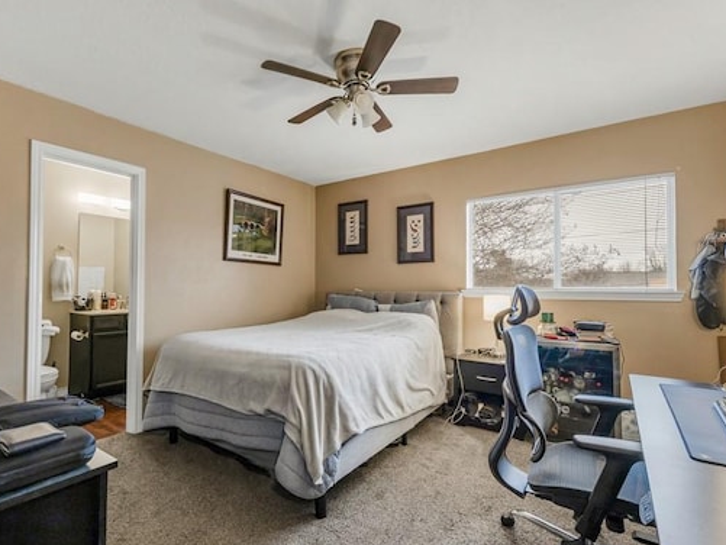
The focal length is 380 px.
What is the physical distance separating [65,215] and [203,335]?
2.64m

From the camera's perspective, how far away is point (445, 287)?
400cm

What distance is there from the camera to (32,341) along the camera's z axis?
265 centimetres

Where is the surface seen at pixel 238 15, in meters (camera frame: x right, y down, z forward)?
(-0.61, -1.26, 1.92)

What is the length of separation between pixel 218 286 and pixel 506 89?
307 centimetres

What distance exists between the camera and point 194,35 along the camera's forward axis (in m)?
2.08

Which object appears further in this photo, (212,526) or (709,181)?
(709,181)

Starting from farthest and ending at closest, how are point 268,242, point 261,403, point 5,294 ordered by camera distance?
point 268,242
point 5,294
point 261,403

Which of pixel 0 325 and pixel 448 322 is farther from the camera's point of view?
pixel 448 322

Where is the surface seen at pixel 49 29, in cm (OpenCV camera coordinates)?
(-163, -126, 206)

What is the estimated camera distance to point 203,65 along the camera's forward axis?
2371 millimetres

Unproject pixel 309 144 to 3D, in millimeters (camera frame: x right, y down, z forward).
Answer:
(-501, -1197, 3623)

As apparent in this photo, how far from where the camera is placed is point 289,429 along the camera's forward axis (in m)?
2.01

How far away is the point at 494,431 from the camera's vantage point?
3169 millimetres

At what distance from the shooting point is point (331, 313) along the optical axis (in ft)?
13.2

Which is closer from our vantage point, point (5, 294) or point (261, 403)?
point (261, 403)

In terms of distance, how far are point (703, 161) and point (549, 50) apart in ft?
5.47

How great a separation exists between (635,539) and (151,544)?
2.21m

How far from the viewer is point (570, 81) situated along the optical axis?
2.49m

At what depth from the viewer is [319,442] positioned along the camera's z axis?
1.99 meters

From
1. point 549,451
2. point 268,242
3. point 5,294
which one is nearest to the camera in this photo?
point 549,451

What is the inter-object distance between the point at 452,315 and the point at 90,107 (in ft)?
11.4

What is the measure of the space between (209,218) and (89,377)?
2.13 metres
